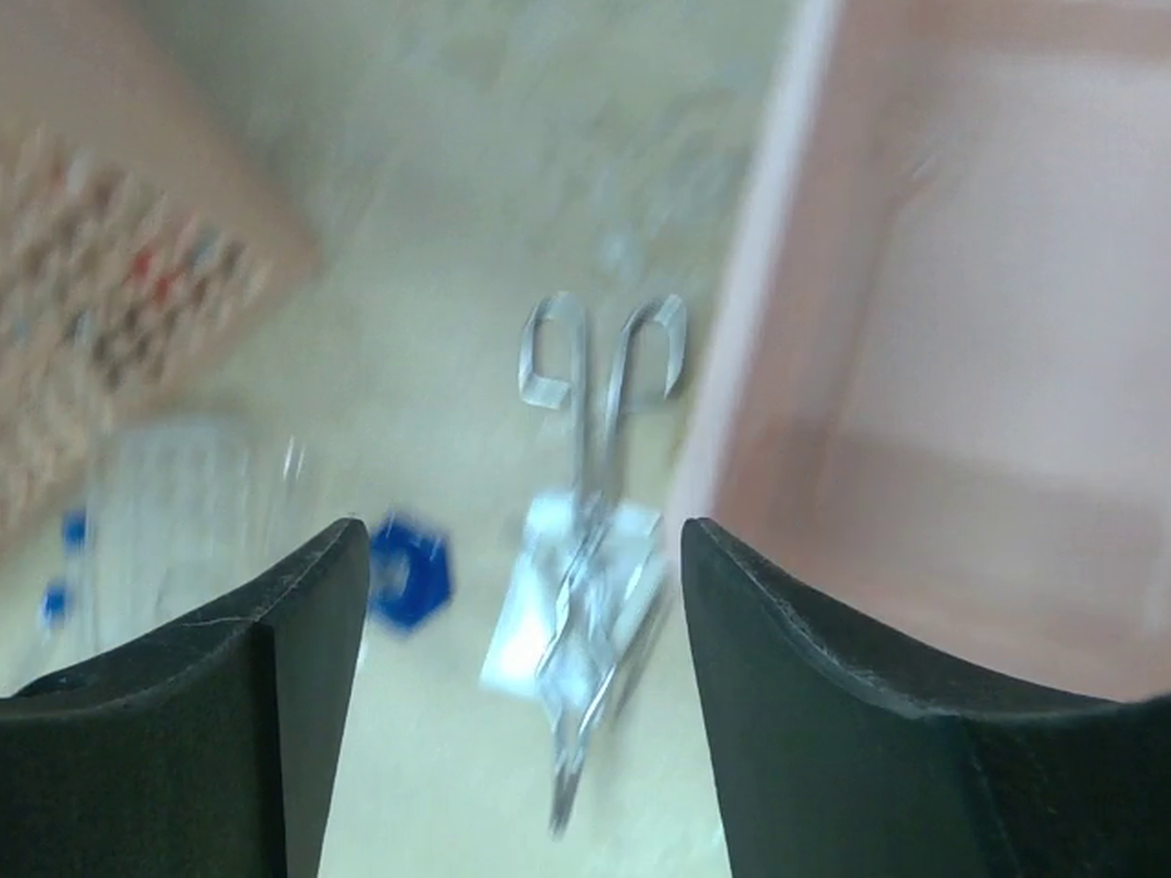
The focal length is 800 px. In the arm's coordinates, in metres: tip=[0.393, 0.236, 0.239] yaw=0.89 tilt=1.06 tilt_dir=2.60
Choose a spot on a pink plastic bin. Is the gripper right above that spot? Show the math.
Pink plastic bin: at (988, 443)
Where the gripper would land: (647, 554)
Gap right in the picture ≈ 0.146 m
Gap up in the picture ≈ 0.045 m
Picture right, in the arm's axes = (cos(yaw), sin(yaw)) = (cos(0.89), sin(0.89)) = (0.629, 0.777)
Picture up, in the arm's axes = (-sin(yaw), cos(yaw)) = (-0.777, 0.629)
Move = gap right × picture right + gap up × picture up = 0.146 × (0.629, 0.777) + 0.045 × (-0.777, 0.629) = (0.057, 0.142) m
Target = tip + move = (0.393, 0.236) + (0.057, 0.142) = (0.450, 0.378) m
Distance to move = √(0.057² + 0.142²) = 0.153 m
Lined up (within 0.02 m)? 0.153 ≥ 0.02, so no
